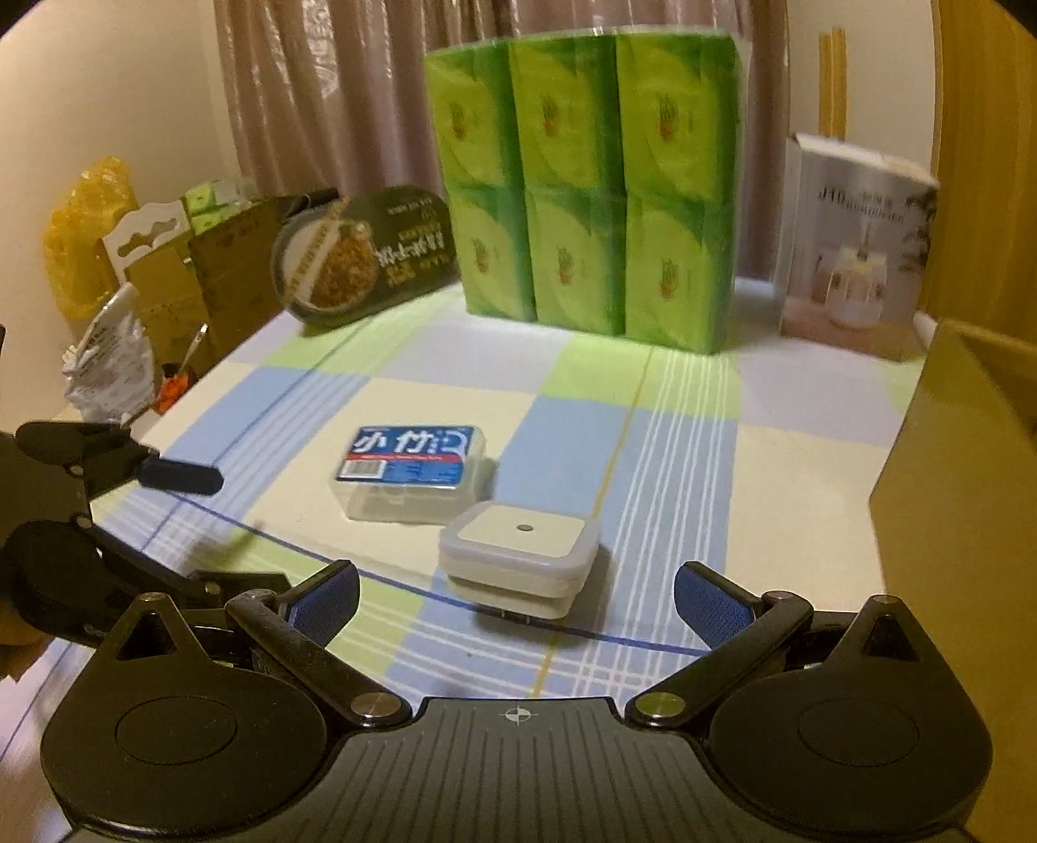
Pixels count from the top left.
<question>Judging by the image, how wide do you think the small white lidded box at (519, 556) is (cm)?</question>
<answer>6.3 cm</answer>
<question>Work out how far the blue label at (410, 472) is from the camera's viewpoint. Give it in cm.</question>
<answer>25.8 cm</answer>
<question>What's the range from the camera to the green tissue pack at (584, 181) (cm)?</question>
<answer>32.7 cm</answer>
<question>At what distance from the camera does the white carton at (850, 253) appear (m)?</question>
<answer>0.314 m</answer>
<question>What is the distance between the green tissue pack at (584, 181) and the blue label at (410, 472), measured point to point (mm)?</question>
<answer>251 mm</answer>
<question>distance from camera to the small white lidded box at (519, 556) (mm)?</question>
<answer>188 mm</answer>
